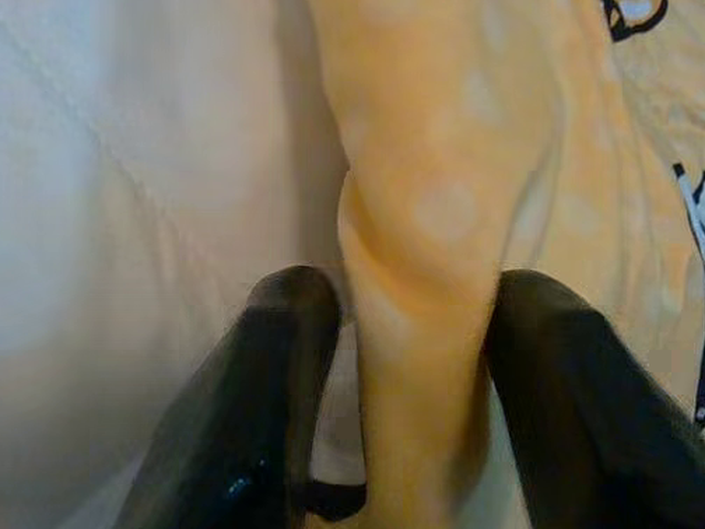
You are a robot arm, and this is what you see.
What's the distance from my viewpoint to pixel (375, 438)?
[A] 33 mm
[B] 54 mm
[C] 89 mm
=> [C]
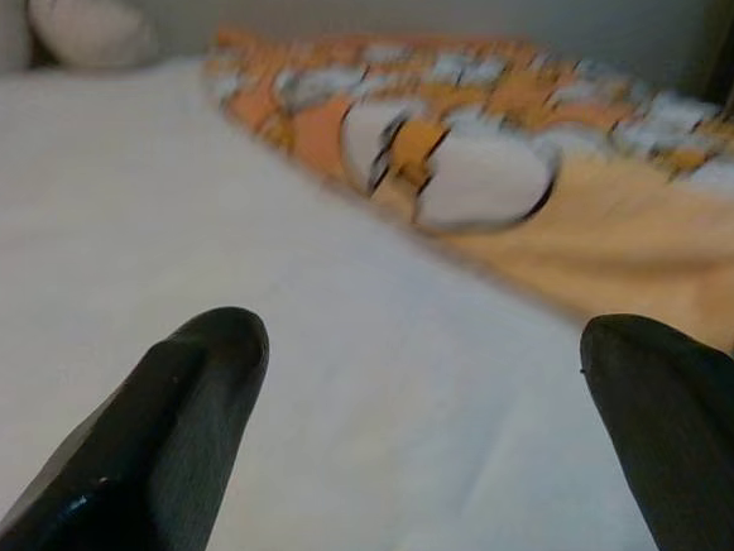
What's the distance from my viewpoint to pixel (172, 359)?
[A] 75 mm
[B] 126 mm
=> [A]
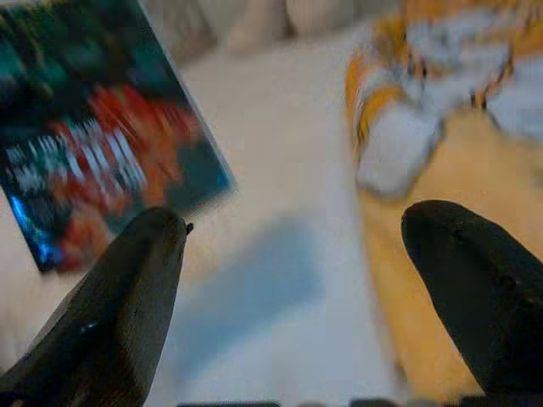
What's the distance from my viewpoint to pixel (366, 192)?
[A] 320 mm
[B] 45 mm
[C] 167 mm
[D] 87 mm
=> [A]
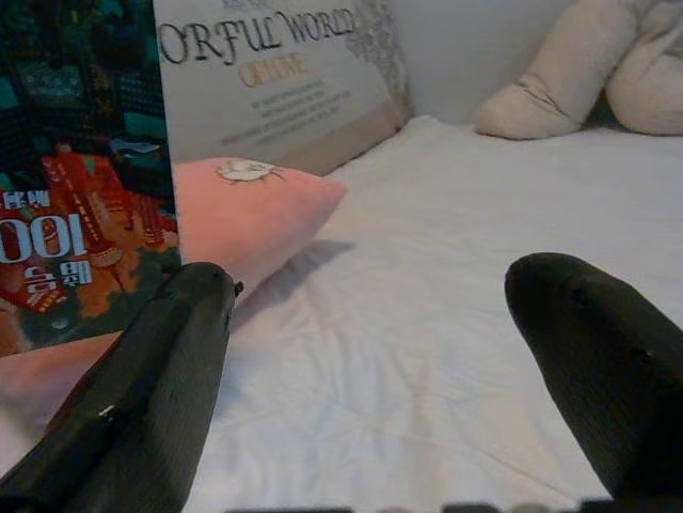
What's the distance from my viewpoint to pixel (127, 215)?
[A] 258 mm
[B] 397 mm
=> [A]
